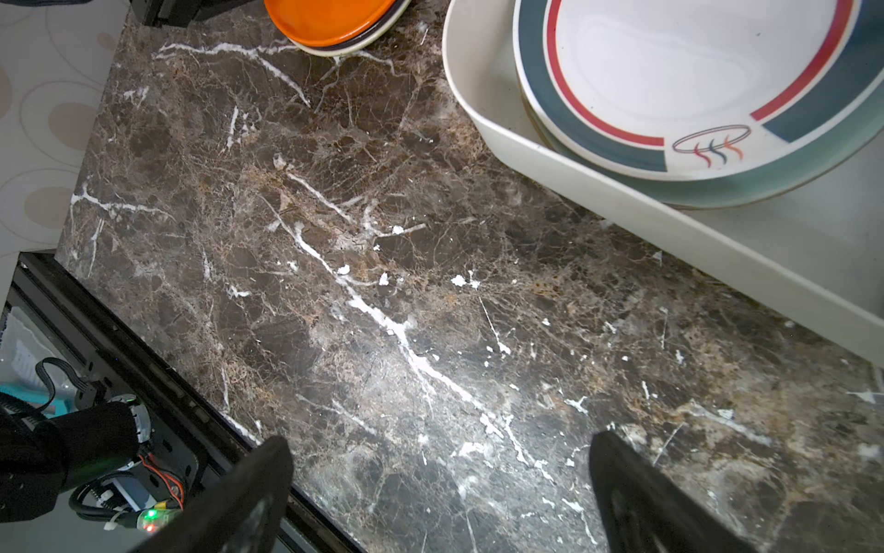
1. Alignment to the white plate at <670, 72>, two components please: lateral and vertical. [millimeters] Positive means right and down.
[130, -104]
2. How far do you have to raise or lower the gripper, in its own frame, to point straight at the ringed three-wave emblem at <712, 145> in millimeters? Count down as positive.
-70
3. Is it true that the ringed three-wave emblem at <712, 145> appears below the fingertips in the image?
no
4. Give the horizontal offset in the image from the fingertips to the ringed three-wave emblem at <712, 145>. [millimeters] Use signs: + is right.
143
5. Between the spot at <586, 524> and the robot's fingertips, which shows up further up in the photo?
the robot's fingertips
